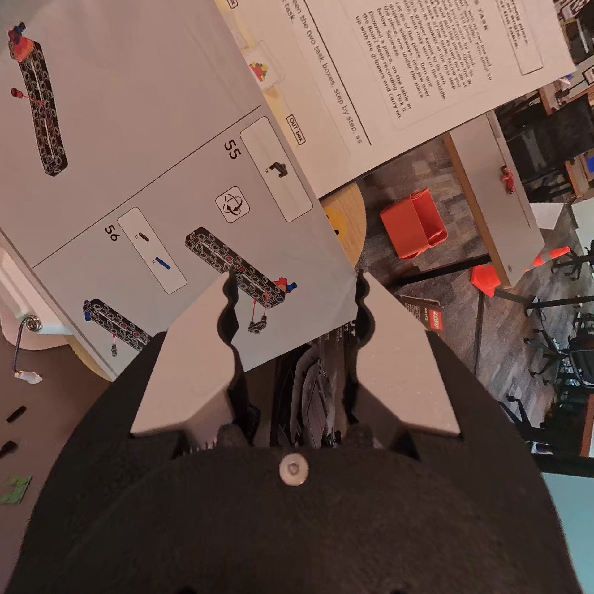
(1) Depth reading at the spot at <331, 15> (meters)?
Solution: approx. 0.13 m
(2) How distant is the spot at <331, 15> from the spot at <483, 338> (meters)?
Solution: approx. 3.02 m
(3) How far into the scene is the spot at <553, 332>, counting from the camera (meters)?
Solution: approx. 3.58 m
(4) From this vantage point, how far off is the spot at <543, 210> (meters)?
Solution: approx. 2.61 m
(5) Say which is nearer to the lens: the spot at <530, 372> or the spot at <483, 338>.
Solution: the spot at <483, 338>
(6) Which is more close to camera, the spot at <70, 352> or the spot at <18, 281>?
Solution: the spot at <18, 281>
(7) Work out how far the spot at <70, 352> is from the spot at <530, 372>. Give it in meters.
Solution: approx. 4.01 m
